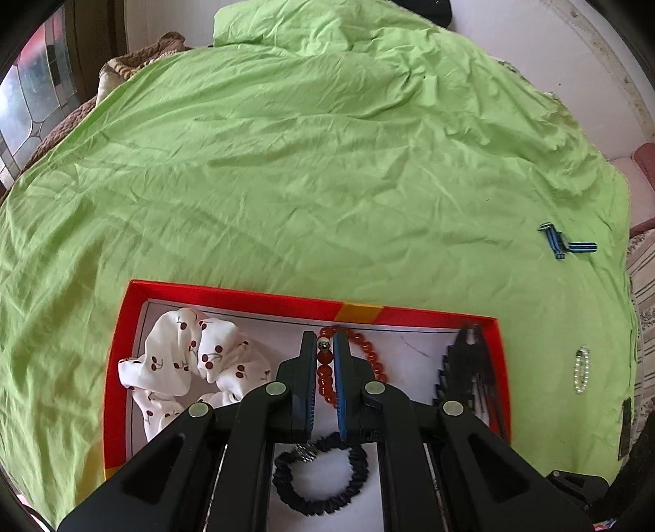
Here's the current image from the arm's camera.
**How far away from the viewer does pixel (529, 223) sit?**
About 288 mm

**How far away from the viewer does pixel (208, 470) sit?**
About 50 mm

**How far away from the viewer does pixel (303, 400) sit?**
About 76 mm

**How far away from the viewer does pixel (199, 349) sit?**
About 102 mm

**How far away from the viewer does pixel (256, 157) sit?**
About 207 mm

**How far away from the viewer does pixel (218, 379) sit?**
About 103 mm

